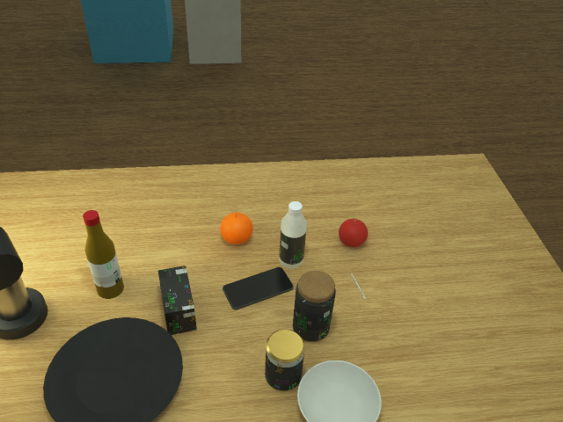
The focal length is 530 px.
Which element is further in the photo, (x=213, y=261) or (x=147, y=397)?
(x=213, y=261)

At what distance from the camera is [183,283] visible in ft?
3.772

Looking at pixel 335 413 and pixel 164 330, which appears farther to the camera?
pixel 164 330

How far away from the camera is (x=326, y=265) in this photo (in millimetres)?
1309

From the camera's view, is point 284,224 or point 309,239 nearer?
point 284,224

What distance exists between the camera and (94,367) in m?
1.074

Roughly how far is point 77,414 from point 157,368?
165 millimetres

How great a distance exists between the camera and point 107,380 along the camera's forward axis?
1.055 m

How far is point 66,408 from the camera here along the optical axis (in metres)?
1.000

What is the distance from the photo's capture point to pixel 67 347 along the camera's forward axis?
3.571 ft

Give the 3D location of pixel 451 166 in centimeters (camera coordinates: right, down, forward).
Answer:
(52.0, -13.6, 163.0)

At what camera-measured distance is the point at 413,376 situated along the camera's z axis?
1.094 meters

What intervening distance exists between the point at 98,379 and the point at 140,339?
111mm

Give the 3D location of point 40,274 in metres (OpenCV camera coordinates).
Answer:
(-0.566, 0.149, 1.251)

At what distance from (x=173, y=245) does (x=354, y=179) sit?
0.562 metres

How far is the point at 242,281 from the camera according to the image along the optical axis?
125.0cm

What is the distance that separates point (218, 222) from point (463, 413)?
28.81 inches

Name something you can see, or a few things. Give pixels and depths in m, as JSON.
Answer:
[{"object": "bowl", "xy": [339, 394], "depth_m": 1.054}, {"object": "bottle", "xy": [293, 236], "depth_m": 1.224}, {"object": "plate", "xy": [113, 373], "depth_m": 1.067}]
